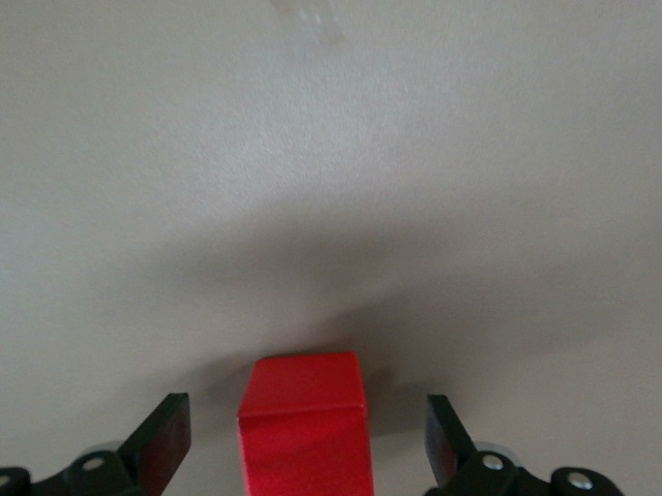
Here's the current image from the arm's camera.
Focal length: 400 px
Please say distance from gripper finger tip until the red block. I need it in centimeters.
Approx. 1.9 cm.

